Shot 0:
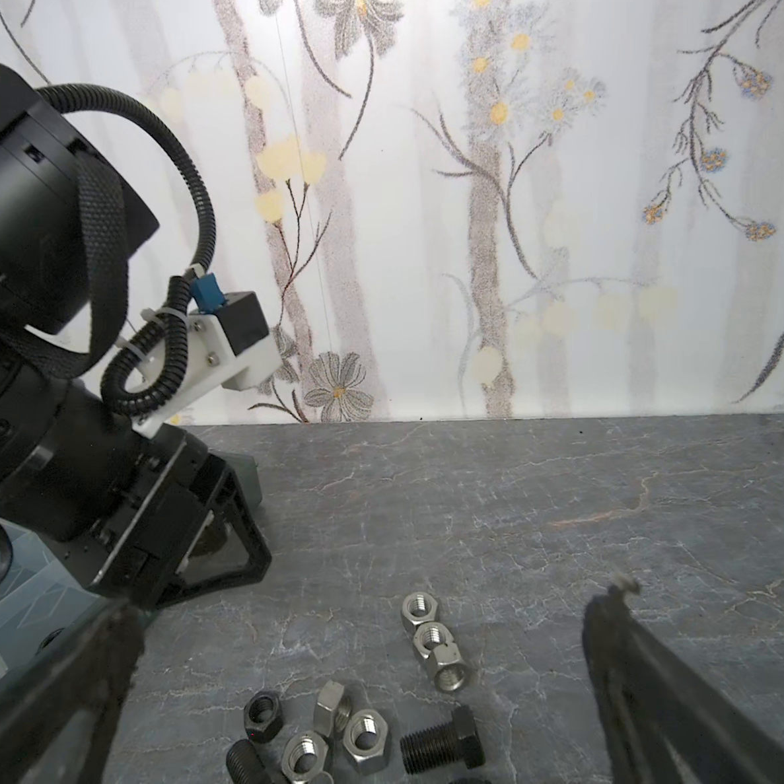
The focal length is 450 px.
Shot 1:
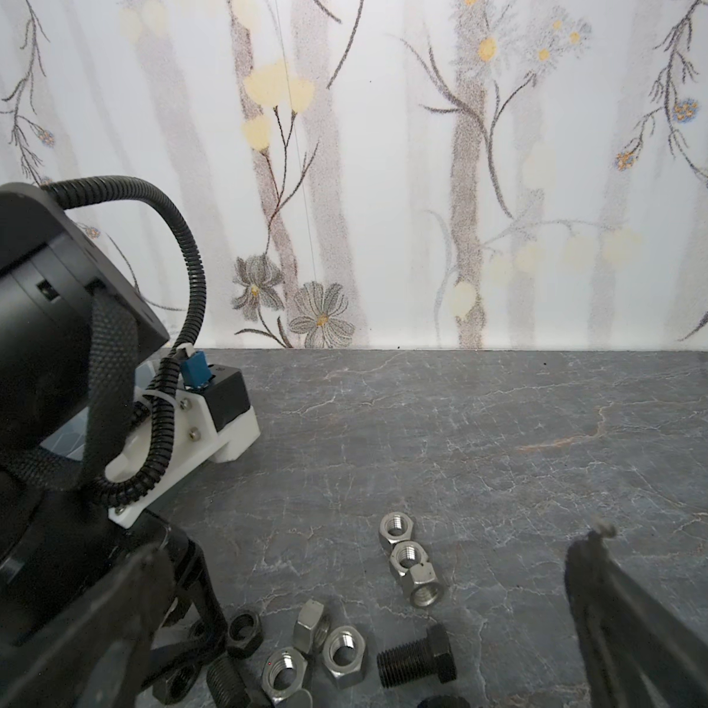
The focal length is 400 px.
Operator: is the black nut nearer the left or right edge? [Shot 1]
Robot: left
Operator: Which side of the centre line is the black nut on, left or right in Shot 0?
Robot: left
